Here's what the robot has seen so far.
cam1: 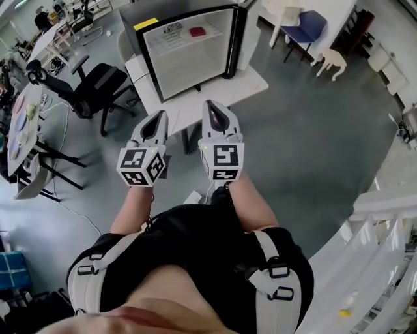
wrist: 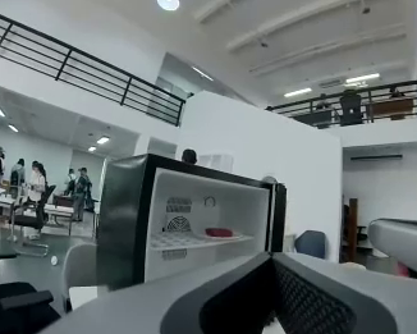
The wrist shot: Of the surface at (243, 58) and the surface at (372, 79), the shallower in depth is the surface at (372, 79).
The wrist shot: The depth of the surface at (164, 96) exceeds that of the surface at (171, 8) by 1.25 m.
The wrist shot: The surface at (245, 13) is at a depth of 4.44 m.
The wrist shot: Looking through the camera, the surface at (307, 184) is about 2.28 m away.
